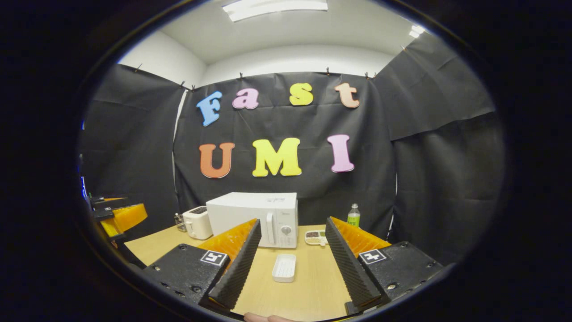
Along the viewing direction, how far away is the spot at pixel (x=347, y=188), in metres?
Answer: 0.917 metres
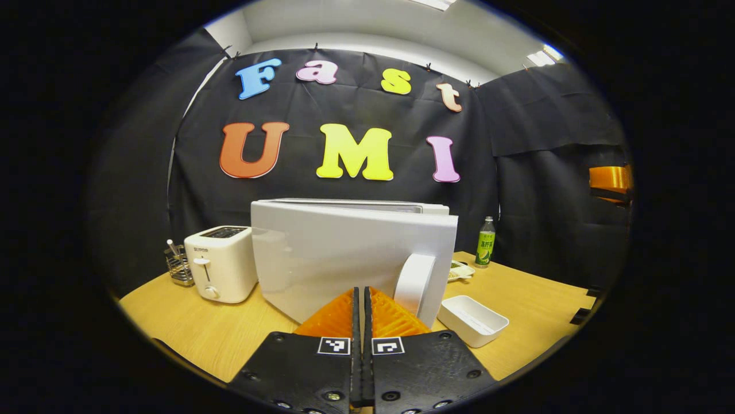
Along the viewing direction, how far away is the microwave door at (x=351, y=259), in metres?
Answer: 0.168 metres
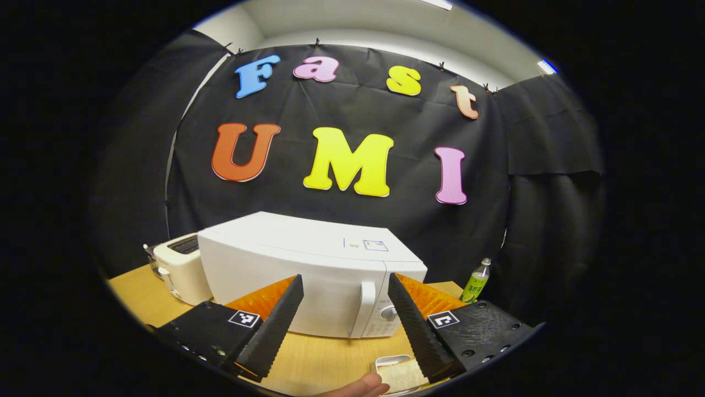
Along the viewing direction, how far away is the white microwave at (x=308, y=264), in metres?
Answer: 0.219 metres
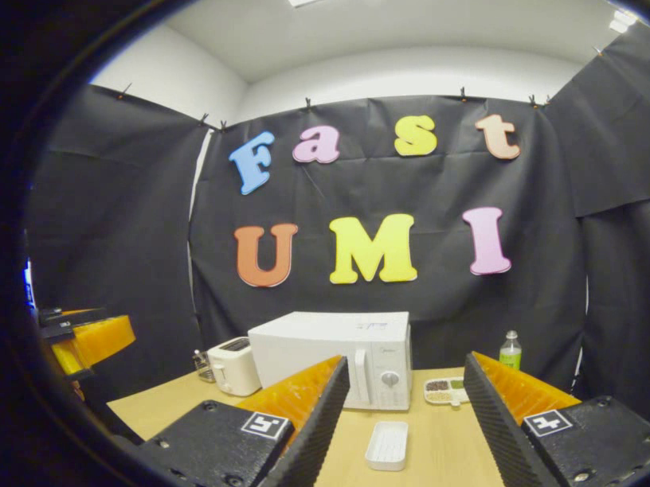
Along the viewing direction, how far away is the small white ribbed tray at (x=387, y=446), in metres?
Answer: 0.331 metres
